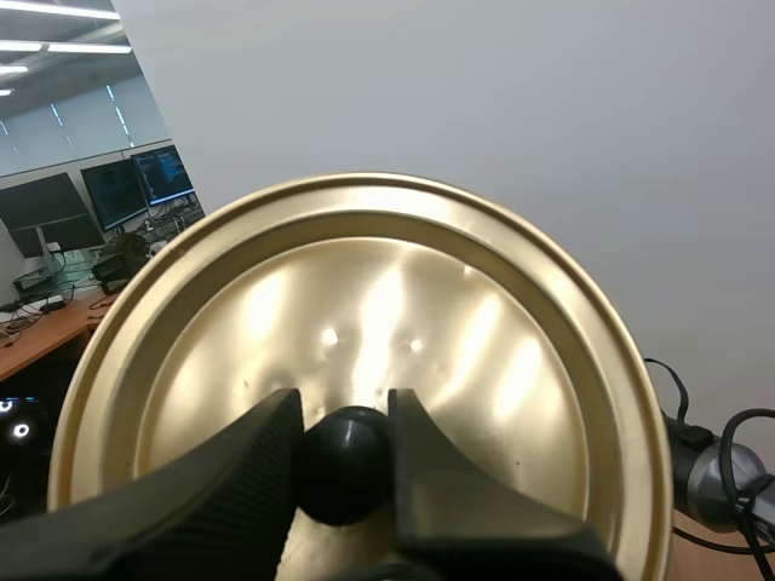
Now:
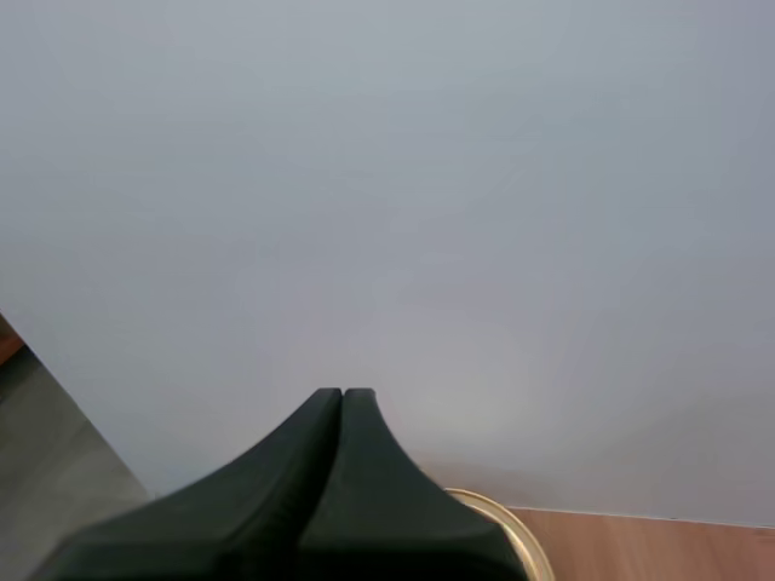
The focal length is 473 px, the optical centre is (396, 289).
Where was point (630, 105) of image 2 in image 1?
[629, 215]
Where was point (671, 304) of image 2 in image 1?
[676, 323]
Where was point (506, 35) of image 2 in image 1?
[560, 186]
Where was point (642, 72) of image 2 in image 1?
[632, 199]
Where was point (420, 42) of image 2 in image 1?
[516, 191]
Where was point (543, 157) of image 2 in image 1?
[585, 243]
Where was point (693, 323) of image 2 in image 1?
[693, 335]
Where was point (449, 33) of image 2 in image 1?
[531, 186]
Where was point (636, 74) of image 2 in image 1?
[629, 200]
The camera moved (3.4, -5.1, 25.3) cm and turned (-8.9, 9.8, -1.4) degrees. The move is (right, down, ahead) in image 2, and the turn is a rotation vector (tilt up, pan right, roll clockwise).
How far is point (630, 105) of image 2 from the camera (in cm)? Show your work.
Match in image 1: (629, 215)
Lens distortion: small
With the camera's turn undone = (629, 215) rotated by (8.9, -9.8, 1.4) degrees = (544, 149)
Shift in x = 544 − 630 = -86 px
Pixels from centre = 544 − 396 = 148 px
Depth = (focal length × move right − pixels from centre × move ahead) ÷ shift = (473 × 3.4 − 148 × 25.3) ÷ (-86) = (1608.2 − 3744.4) ÷ (-86) = -2136.2 ÷ (-86) = 24.8 cm
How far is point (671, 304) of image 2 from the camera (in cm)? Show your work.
Match in image 1: (676, 323)
Lens distortion: small
With the camera's turn undone = (676, 323) rotated by (8.9, -9.8, 1.4) degrees = (576, 255)
Shift in x = 576 − 671 = -95 px
Pixels from centre = 576 − 396 = 180 px
Depth = (focal length × move right − pixels from centre × move ahead) ÷ shift = (473 × 3.4 − 180 × 25.3) ÷ (-95) = (1608.2 − 4554) ÷ (-95) = -2945.8 ÷ (-95) = 31.0 cm
